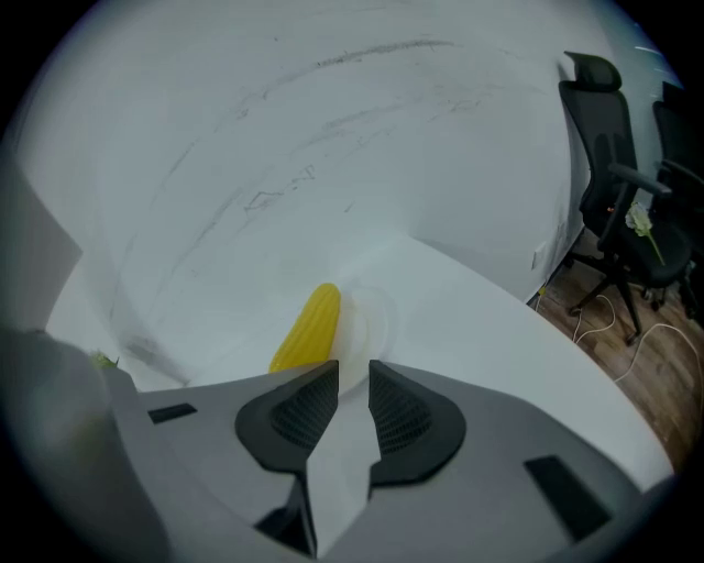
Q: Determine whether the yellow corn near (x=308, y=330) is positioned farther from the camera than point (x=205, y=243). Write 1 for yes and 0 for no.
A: 0
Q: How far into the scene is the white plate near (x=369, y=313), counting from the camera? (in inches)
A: The camera is 8.9 in from the white plate near (x=369, y=313).
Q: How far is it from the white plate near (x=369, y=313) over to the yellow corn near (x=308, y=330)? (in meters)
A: 0.086 m or so.
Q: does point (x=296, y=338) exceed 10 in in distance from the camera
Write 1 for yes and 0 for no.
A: 0
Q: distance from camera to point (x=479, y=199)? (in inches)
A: 11.5 in or so.
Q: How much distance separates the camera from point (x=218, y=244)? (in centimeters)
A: About 22.5 cm from the camera.
